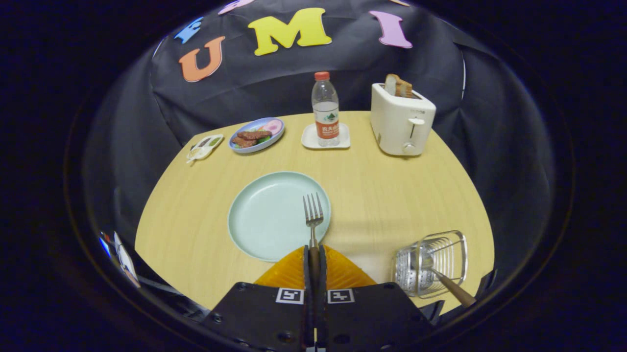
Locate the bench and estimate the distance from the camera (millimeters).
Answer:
(391,195), 301 millimeters

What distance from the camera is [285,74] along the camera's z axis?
53.7 centimetres

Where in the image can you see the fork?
[312, 215]

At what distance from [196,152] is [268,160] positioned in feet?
1.287

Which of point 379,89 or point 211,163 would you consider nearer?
point 379,89

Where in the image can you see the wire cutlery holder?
[433, 264]

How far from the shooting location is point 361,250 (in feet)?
0.761

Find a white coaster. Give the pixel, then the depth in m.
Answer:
(343, 139), 0.441 m

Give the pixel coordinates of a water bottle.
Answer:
(326, 110)

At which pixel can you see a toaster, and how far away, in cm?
(401, 120), 28.2 cm

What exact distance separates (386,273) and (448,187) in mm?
270

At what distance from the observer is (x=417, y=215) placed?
258 millimetres

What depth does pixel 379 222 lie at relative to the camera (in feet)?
0.869

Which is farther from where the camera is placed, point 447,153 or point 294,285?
point 447,153

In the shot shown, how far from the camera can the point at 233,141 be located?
1.581 ft

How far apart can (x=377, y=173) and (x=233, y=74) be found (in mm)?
804

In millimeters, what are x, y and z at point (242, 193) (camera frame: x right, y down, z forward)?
(-165, 36, 318)

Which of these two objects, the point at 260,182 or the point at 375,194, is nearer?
the point at 375,194

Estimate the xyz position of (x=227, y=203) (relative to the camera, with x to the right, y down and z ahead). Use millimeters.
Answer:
(-223, 69, 337)

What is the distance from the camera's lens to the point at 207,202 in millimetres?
345

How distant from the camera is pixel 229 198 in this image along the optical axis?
347 millimetres

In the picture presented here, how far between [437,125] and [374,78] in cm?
46.9

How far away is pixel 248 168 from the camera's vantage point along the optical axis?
1.364ft
